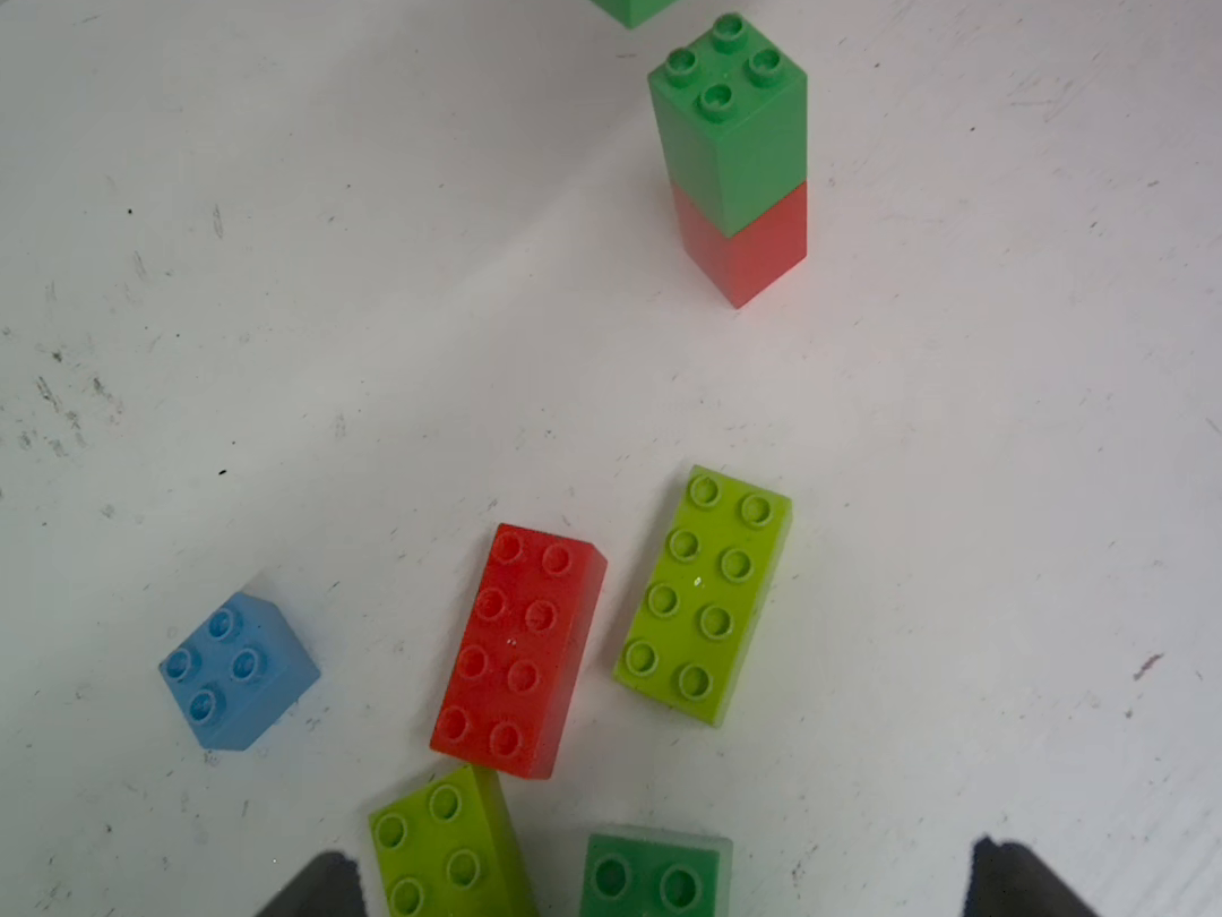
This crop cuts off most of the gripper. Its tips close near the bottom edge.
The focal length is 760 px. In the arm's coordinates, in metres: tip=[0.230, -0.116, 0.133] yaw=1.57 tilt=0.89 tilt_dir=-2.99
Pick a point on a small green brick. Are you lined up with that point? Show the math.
Small green brick: pixel (654, 877)
Spot straight below the gripper: (762, 841)
Gap right in the image ≈ -0.022 m
Gap up in the image ≈ -0.006 m
Image right, in the arm's axes = (cos(yaw), sin(yaw)) = (cos(1.57), sin(1.57)) = (0.001, 1.000)
Image up, in the arm's axes = (-sin(yaw), cos(yaw)) = (-1.000, 0.001)
Move = gap right * image right + gap up * image up = -0.022 * (0.001, 1.000) + (-0.006) * (-1.000, 0.001) = (0.006, -0.022) m
Target = tip + move = (0.230, -0.116) + (0.006, -0.022) = (0.236, -0.138) m
Distance to move = sqrt(0.006^2 + (-0.022)^2) = 0.023 m
Lined up (within 0.02 m)? 0.023 >= 0.02, so no
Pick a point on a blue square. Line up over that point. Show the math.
Blue square: pixel (239, 670)
Spot straight below the gripper: (762, 841)
Gap right in the image ≈ -0.153 m
Gap up in the image ≈ 0.044 m
Image right, in the arm's axes = (cos(yaw), sin(yaw)) = (cos(1.57), sin(1.57)) = (0.001, 1.000)
Image up, in the arm's axes = (-sin(yaw), cos(yaw)) = (-1.000, 0.001)
Move = gap right * image right + gap up * image up = -0.153 * (0.001, 1.000) + 0.044 * (-1.000, 0.001) = (-0.044, -0.153) m
Target = tip + move = (0.230, -0.116) + (-0.044, -0.153) = (0.186, -0.269) m
Distance to move = sqrt((-0.044)^2 + (-0.153)^2) = 0.159 m
Lined up to begin with (within 0.02 m)? 0.159 >= 0.02, so no
